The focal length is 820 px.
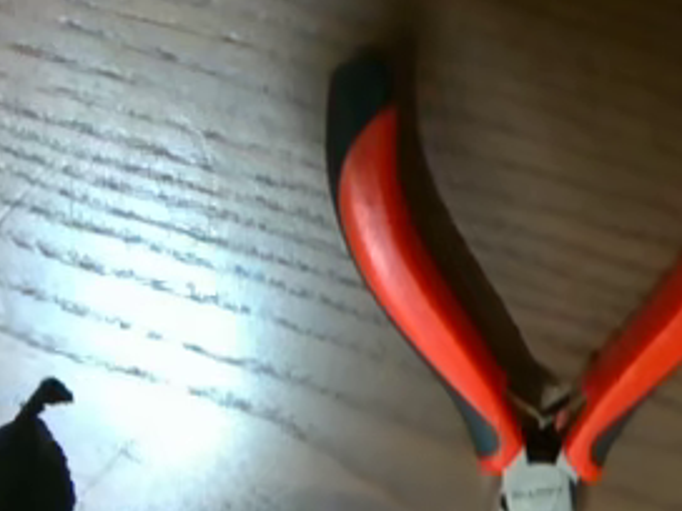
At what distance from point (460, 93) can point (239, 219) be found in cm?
4.6

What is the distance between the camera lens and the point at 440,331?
14.2cm

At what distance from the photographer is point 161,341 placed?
0.164 m

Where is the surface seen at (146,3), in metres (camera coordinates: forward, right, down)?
(0.138, -0.032, -0.042)

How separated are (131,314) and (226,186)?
33 mm

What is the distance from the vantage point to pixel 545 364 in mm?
157

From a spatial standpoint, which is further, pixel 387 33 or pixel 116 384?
pixel 116 384

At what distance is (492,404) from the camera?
14.6 centimetres

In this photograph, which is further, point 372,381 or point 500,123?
point 372,381

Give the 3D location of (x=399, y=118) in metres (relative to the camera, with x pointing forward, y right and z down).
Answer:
(0.141, 0.011, -0.024)

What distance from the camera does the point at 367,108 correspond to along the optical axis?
5.04 inches

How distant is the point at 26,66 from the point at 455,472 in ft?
0.367

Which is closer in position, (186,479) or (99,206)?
(99,206)

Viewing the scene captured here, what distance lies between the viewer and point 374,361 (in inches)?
6.34

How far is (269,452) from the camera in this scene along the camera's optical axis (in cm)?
17.2

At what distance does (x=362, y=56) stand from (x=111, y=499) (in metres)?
0.107

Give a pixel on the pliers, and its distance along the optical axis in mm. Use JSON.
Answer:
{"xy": [678, 321], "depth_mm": 136}

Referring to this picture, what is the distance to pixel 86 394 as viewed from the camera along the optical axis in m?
0.171
